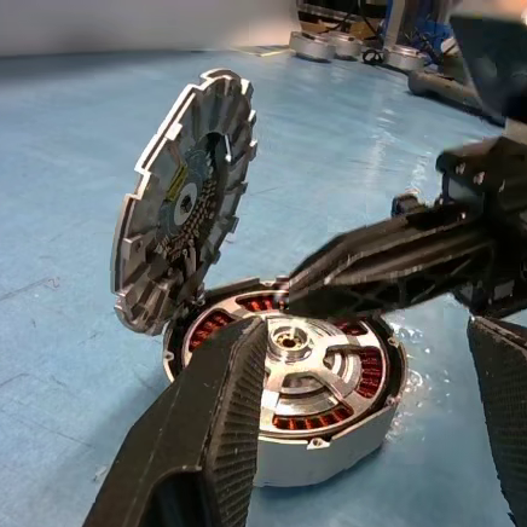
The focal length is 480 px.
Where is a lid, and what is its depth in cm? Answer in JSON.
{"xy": [178, 216], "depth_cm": 15.7}
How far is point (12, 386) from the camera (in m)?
0.184
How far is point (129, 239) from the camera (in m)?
0.126
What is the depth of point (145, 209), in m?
0.129
